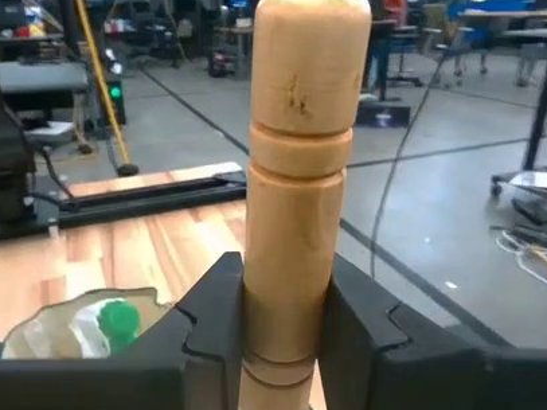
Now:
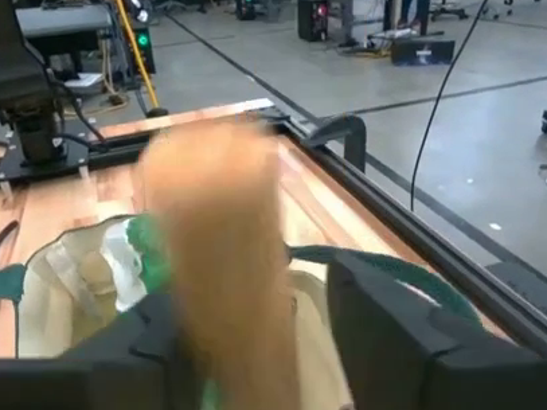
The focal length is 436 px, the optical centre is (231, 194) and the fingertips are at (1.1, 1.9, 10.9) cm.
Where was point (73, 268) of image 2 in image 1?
[48, 344]
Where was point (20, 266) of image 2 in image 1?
out of view
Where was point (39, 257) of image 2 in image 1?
[17, 334]
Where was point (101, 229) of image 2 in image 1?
[74, 306]
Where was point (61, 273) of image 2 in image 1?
[36, 349]
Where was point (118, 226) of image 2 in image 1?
[90, 308]
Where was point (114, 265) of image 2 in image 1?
[84, 343]
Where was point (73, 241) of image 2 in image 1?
[48, 317]
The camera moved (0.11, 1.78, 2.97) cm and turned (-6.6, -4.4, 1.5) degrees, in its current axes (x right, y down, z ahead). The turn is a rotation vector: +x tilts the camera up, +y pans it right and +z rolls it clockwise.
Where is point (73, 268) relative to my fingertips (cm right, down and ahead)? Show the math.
In image 1: (48, 344)
Lens distortion: small
Without the rotation = (48, 344) rotated by (6.6, 4.4, -1.5) degrees = (94, 290)
Disparity in y = 290 - 268 = 22 px
Pixels from centre = 290 - 194 = 96 px
Depth = (focal length * move down - pixels from centre * move ahead) / disparity = (436 * 1.78 - 96 * 2.97) / 22 = (776.08 - 285.12) / 22 = 490.96 / 22 = 22.3 cm
Right of the camera = (x - centre x) * depth / focal length = (73 - 231) * 22.3 / 436 = -8.1 cm
Down from the camera = (y - centre y) * depth / focal length = (268 - 194) * 22.3 / 436 = 3.8 cm
Offset = (right, down, depth) - fingertips = (-8.1, 3.8, 22.3) - (1.1, 1.9, 10.9) = (-9.2, 1.9, 11.4) cm
Between the fingers? no
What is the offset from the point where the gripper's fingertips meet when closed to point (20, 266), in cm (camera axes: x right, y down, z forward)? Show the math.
In image 1: out of view, so can't triangulate
Depth ≈ 20.8 cm
Right of the camera = (x - centre x) * depth / focal length = (20 - 231) * 20.8 / 436 = -10.1 cm
Down from the camera = (y - centre y) * depth / focal length = (266 - 194) * 20.8 / 436 = 3.4 cm
Offset = (right, down, depth) - fingertips = (-10.1, 3.4, 20.8) - (1.1, 1.9, 10.9) = (-11.2, 1.5, 9.9) cm
Between the fingers? no
